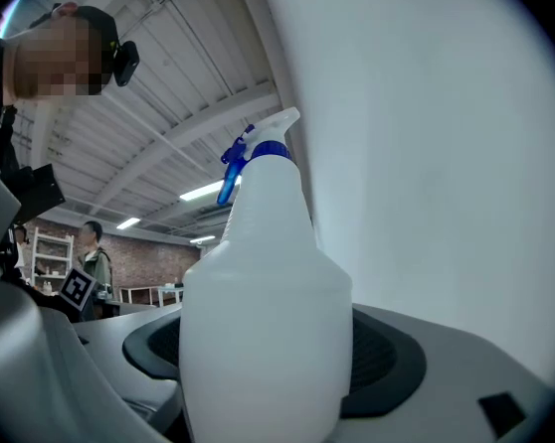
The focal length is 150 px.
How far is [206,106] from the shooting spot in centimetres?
171.5

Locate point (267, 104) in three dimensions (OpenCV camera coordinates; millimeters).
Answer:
(-106, -1423, 1563)

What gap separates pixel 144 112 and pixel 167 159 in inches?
44.76

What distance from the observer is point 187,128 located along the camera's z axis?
5.562 feet

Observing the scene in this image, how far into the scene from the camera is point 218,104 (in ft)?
5.45

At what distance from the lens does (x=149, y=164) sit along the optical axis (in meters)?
1.99

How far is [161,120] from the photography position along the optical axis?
5.481 feet

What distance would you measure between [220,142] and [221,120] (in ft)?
2.91

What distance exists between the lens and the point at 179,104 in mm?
1554

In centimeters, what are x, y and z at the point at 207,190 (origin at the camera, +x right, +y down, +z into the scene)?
(-129.5, -59.0, 258.3)

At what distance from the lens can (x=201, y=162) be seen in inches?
111.80

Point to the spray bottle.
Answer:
[264, 320]

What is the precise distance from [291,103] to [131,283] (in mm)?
7475

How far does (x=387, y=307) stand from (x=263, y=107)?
6.996 ft

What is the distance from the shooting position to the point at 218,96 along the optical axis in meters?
1.62
